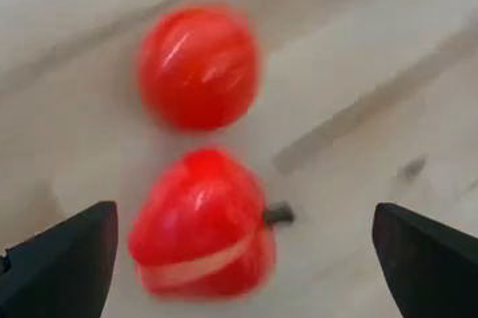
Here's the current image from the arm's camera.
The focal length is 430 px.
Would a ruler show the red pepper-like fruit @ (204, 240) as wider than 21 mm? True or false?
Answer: true
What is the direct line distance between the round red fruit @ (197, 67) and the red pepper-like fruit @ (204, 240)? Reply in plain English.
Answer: Just about 65 mm.
